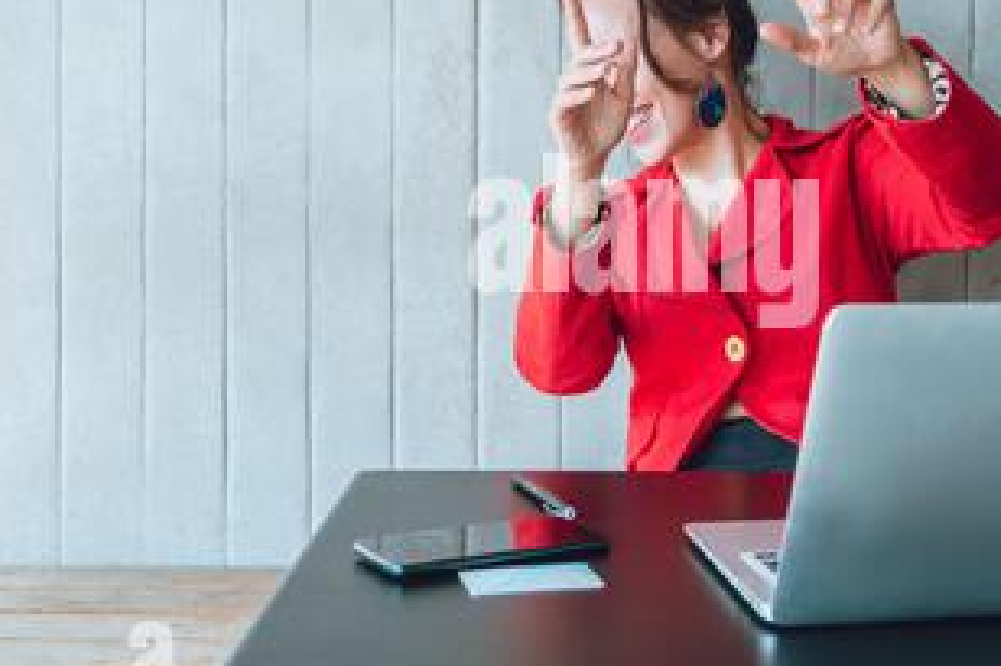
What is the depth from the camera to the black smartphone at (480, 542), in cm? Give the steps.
Opposite edges: (357, 559), (596, 532)
Actual size across the line of sight ≈ 17.6 cm
Size in pixels = √((596 − 357)² + (559 − 532)²) = 241 px
Focal length ≈ 1420 px
Distance = focal length × actual size / size in pixels = 1420 × 17.6 / 241 = 103.7 cm
